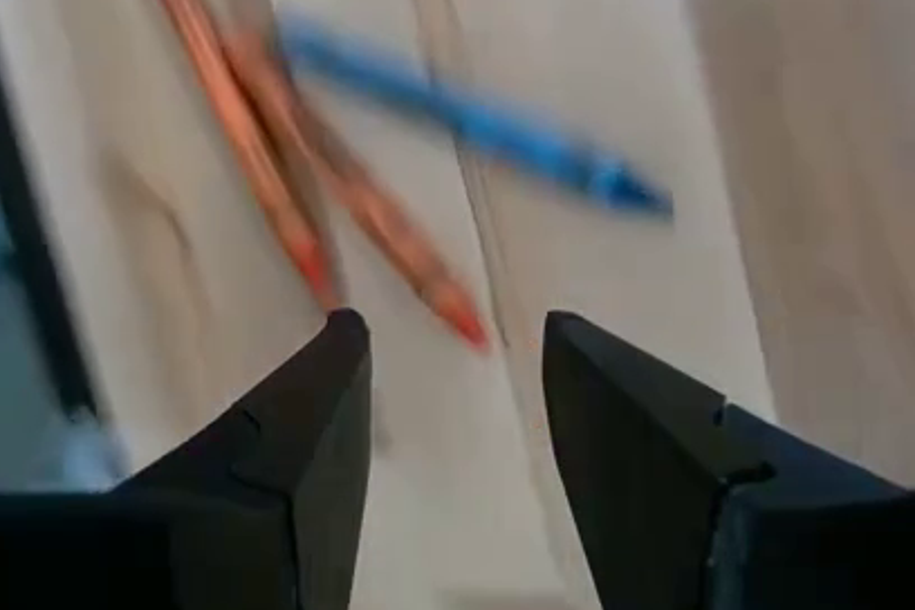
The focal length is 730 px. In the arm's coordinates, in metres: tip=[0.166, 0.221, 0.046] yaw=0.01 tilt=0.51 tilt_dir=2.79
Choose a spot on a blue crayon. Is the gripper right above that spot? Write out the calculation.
Blue crayon: pixel (357, 68)
Where the gripper would land: (565, 262)
Offset right in the picture ≈ -0.048 m
Offset up in the picture ≈ 0.041 m
Picture right, in the arm's axes = (cos(yaw), sin(yaw)) = (cos(0.01), sin(0.01)) = (1.000, 0.010)
Picture up, in the arm's axes = (-sin(yaw), cos(yaw)) = (-0.010, 1.000)
Move = offset right * picture right + offset up * picture up = -0.048 * (1.000, 0.010) + 0.041 * (-0.010, 1.000) = (-0.048, 0.041) m
Target = tip + move = (0.166, 0.221) + (-0.048, 0.041) = (0.118, 0.262) m
Length of the move = sqrt((-0.048)^2 + 0.041^2) = 0.063 m
Lined up (within 0.02 m)? 0.063 >= 0.02, so no
